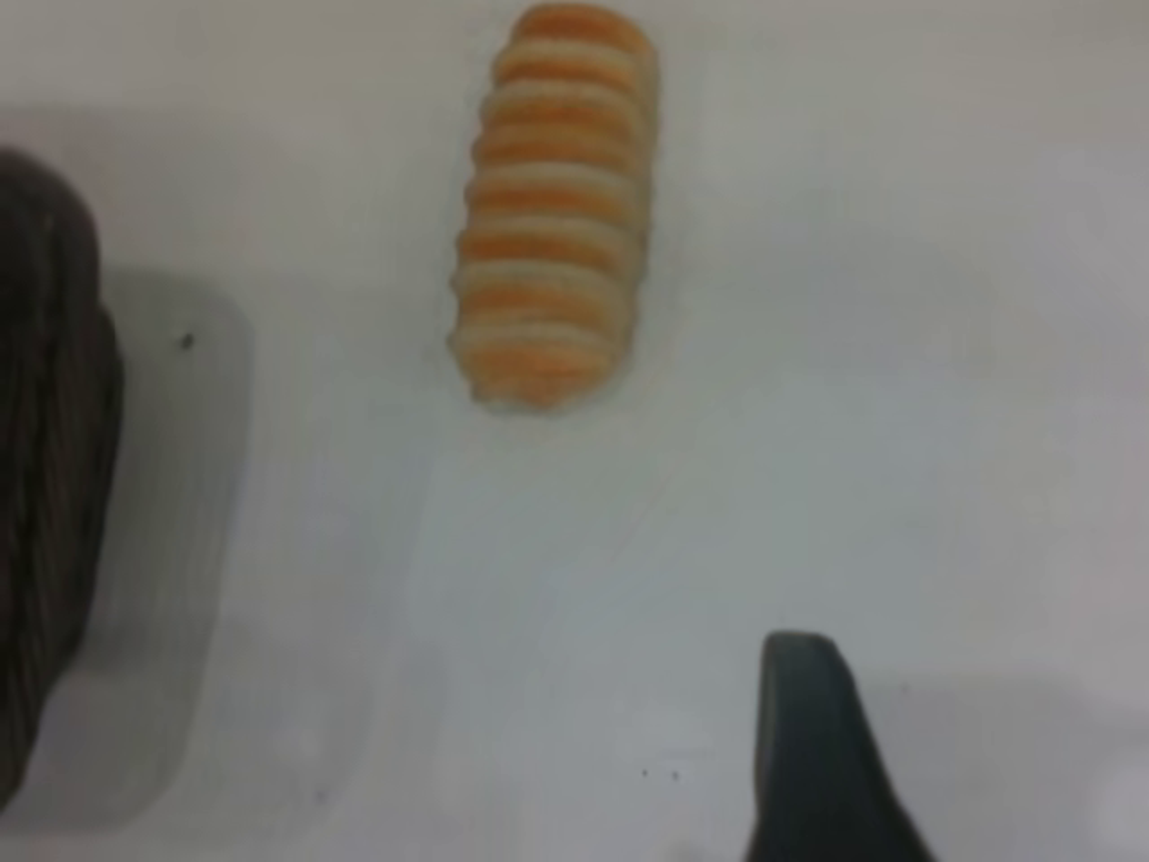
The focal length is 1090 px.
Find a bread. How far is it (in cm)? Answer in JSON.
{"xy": [553, 225], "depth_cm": 36.3}
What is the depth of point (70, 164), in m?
0.438
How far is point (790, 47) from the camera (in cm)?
41.6
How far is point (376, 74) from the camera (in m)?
0.434
